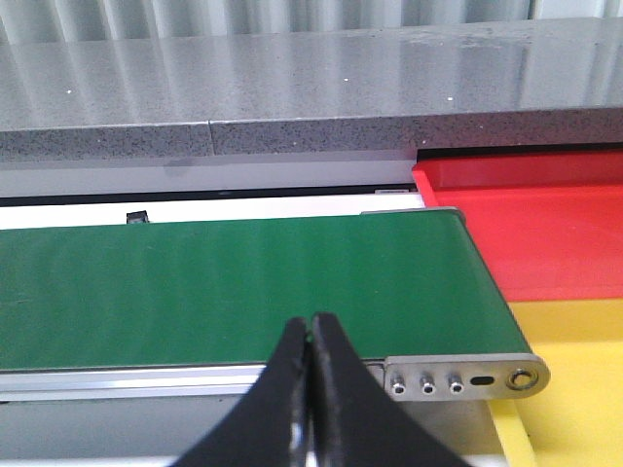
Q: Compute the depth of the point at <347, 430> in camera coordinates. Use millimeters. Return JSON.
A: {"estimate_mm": 69}
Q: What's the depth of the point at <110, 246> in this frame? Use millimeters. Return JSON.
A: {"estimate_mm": 349}
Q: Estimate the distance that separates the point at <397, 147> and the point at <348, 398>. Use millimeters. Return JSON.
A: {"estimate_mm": 454}
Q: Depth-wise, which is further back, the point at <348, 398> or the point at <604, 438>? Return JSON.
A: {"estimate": "point at <604, 438>"}
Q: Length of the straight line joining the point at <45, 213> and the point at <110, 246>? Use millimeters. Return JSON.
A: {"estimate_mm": 257}
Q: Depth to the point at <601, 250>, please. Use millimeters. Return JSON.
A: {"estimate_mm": 426}
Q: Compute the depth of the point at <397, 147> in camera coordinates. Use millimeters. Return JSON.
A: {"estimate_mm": 510}
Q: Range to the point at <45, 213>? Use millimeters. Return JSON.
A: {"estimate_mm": 552}
